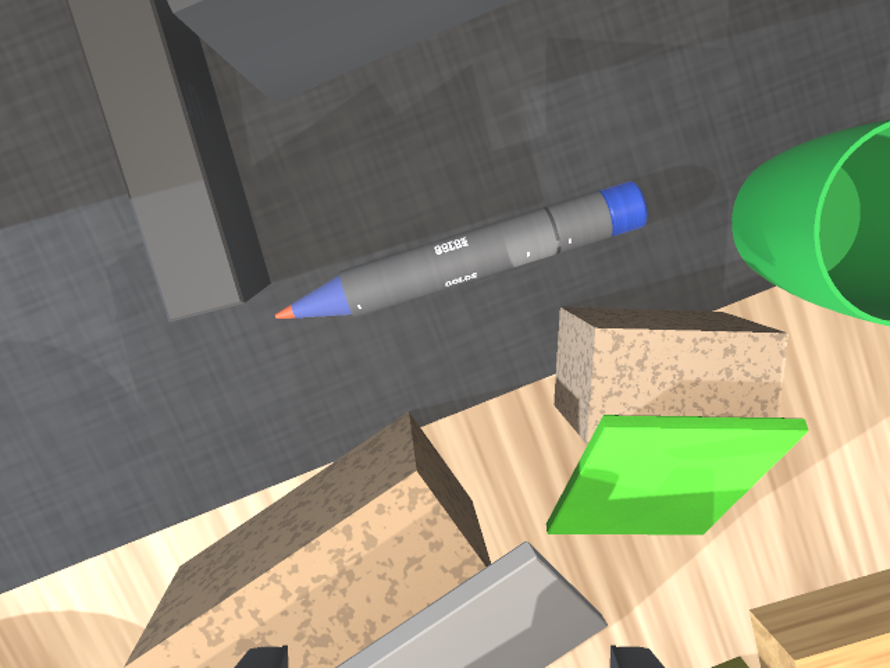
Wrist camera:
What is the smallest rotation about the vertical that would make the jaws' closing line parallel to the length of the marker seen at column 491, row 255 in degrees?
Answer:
17 deg
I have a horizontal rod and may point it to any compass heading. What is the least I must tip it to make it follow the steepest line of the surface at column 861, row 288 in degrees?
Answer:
83 deg
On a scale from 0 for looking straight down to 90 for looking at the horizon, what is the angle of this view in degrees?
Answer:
11 deg
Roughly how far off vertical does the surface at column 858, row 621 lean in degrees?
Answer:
0 deg
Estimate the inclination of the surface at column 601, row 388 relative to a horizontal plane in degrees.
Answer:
0 deg
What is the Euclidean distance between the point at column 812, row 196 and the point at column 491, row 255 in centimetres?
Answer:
9 cm
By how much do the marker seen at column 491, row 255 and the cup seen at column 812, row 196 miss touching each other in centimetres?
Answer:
3 cm
